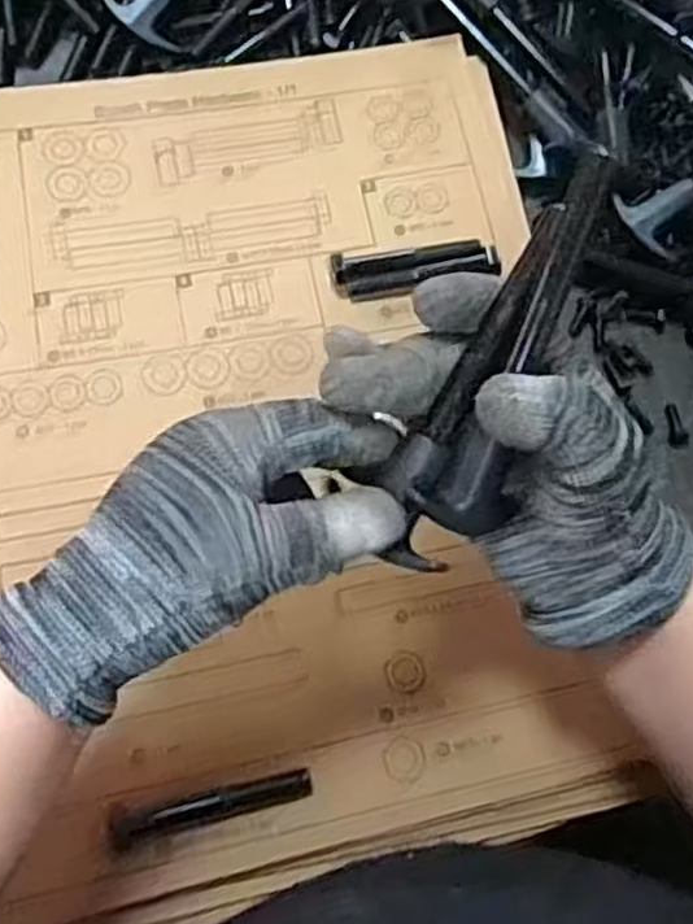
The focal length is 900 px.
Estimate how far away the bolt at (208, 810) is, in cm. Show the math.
Edge pixels: (108, 836), (311, 777)
Real size ≈ 8.2 cm
Apparent size = √((311 - 108)² + (836 - 777)²) = 211 px
Distance = focal length · real size / apparent size = 900 · 8.2 / 211 = 35.0 cm
